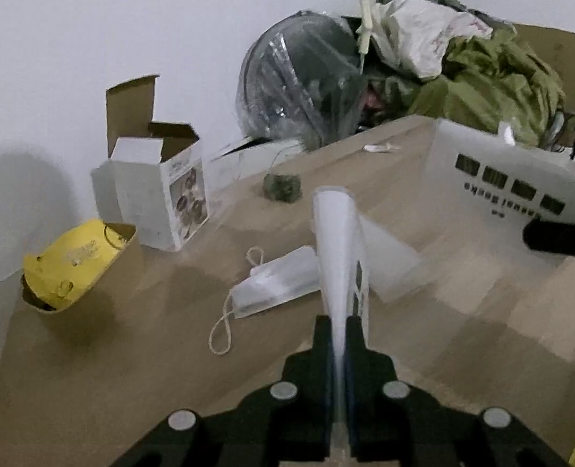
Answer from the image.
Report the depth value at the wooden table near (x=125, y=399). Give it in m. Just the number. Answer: 0.237
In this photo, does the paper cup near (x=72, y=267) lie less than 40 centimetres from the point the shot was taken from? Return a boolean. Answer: true
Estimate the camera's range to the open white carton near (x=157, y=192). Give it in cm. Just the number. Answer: 36.7
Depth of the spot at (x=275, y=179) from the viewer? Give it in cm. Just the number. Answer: 49.5
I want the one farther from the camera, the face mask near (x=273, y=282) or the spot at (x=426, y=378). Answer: face mask near (x=273, y=282)
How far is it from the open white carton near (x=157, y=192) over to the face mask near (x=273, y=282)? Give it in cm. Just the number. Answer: 17.7
